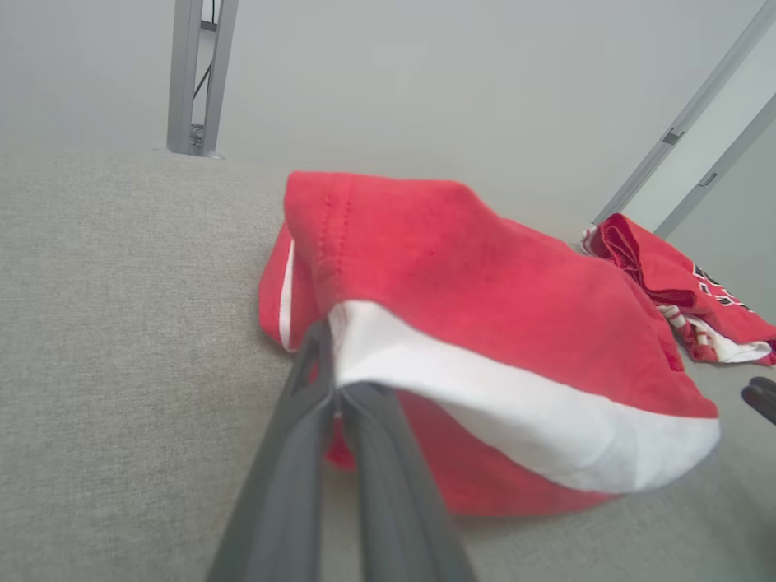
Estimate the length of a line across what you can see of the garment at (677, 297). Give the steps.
Physical span ≈ 21.8 cm
Endpoints: (586, 230), (766, 364)
Apparent span = √((766 − 586)² + (364 − 230)²) = 224 px
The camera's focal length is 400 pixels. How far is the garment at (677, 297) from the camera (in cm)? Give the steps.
Distance = focal length × physical span / apparent span = 400 × 21.8 / 224 = 38.9 cm
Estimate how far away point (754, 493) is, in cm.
23.9
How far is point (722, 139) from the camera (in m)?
0.861
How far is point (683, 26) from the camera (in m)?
0.727
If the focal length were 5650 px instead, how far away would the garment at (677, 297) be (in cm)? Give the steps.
Distance = focal length × physical span / apparent span = 5650 × 21.8 / 224 = 549.9 cm
